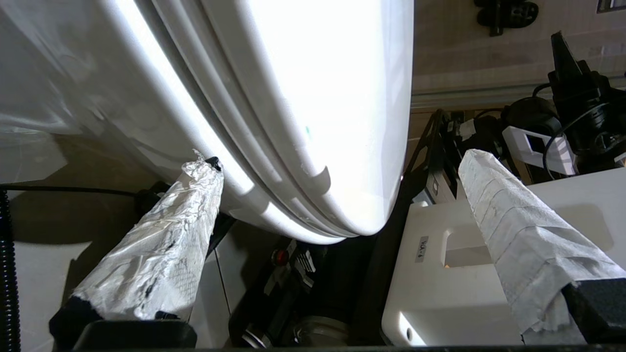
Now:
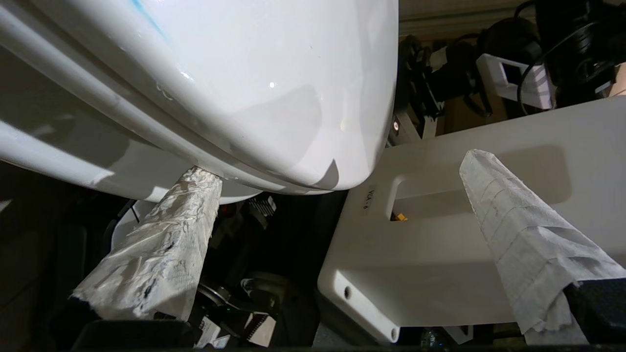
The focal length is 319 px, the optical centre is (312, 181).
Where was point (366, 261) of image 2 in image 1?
[428, 303]
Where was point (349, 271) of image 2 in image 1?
[411, 313]
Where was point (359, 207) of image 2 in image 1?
[414, 255]
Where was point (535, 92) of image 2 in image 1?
[559, 159]
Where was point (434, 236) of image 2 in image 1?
[492, 280]
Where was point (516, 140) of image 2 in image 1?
[555, 198]
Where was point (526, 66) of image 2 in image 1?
[549, 138]
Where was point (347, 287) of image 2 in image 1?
[408, 329]
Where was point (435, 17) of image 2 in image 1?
[451, 92]
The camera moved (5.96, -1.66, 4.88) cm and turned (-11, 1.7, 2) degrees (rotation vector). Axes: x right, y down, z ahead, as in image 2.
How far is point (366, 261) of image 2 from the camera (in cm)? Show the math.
In image 1: (428, 303)
Lens distortion: small
Corrected for the turn = (428, 303) rotated by (11, -1.7, -2) degrees = (415, 232)
Disparity in x = 415 - 366 = 49 px
Pixels from centre = 415 - 312 = 103 px
Depth = (focal length × move right - pixels from centre × move ahead) / disparity = (319 × 5.96 - 103 × 4.88) / 49 = (1901.24 - 502.64) / 49 = 1398.6 / 49 = 28.5 cm
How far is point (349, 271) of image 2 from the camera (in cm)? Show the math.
In image 1: (411, 313)
Lens distortion: small
Corrected for the turn = (411, 313) rotated by (11, -1.7, -2) degrees = (399, 242)
Disparity in x = 399 - 349 = 50 px
Pixels from centre = 399 - 312 = 87 px
Depth = (focal length × move right - pixels from centre × move ahead) / disparity = (319 × 5.96 - 87 × 4.88) / 50 = (1901.24 - 424.56) / 50 = 1476.68 / 50 = 29.5 cm
